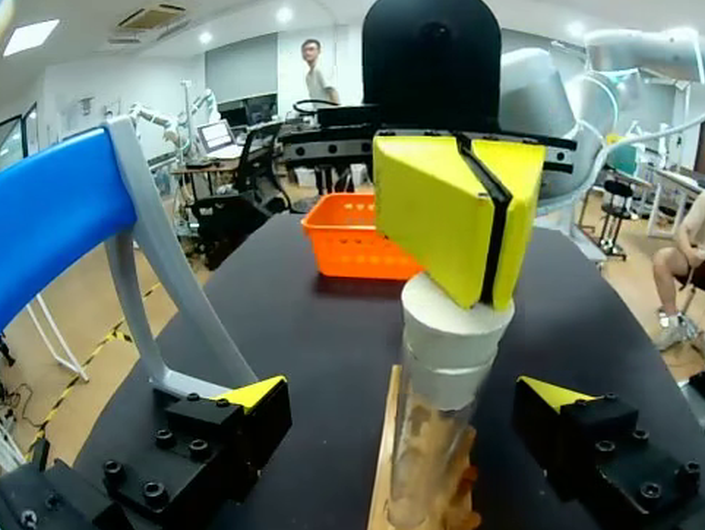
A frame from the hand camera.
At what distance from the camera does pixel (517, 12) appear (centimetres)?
about 271.8 centimetres
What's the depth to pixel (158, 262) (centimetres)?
about 18.0 centimetres
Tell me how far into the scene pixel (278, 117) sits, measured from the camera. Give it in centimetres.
about 513.1 centimetres
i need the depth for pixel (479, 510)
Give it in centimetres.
about 16.9 centimetres
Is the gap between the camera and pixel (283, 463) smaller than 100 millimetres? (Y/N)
N
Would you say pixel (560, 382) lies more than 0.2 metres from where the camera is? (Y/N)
Y
